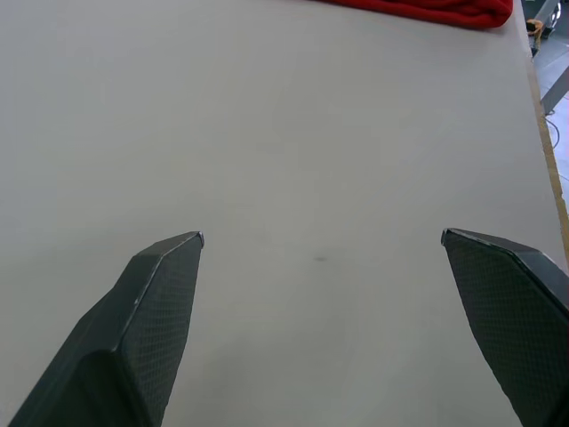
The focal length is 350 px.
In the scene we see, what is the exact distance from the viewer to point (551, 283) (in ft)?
0.210

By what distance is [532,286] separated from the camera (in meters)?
0.065

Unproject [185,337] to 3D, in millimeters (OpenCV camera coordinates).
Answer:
(-23, 29, 82)

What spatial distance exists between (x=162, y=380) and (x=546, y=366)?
0.230 feet

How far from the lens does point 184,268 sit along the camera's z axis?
0.085 meters

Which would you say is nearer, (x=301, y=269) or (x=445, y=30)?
(x=301, y=269)

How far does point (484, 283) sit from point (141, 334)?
0.074 m

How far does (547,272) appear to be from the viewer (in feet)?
0.218

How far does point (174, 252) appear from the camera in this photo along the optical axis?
7.8 centimetres

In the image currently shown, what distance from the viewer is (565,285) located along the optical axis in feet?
0.209

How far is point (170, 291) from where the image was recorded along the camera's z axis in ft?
0.246

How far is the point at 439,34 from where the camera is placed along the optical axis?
274mm

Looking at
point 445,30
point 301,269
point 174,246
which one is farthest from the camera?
point 445,30

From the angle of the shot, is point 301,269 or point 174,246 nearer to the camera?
point 174,246

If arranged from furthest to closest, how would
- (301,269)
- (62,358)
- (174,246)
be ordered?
(301,269)
(174,246)
(62,358)

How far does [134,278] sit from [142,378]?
0.018m

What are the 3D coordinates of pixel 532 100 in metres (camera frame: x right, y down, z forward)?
(0.167, -0.075, 0.232)

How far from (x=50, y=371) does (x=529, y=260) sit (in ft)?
0.293

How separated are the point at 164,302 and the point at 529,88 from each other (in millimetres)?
279

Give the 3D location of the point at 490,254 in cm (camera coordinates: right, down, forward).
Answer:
(4.6, 1.0, 7.8)

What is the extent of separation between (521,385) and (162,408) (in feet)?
0.229

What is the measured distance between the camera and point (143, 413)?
61 mm

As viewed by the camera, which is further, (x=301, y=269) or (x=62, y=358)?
(x=301, y=269)
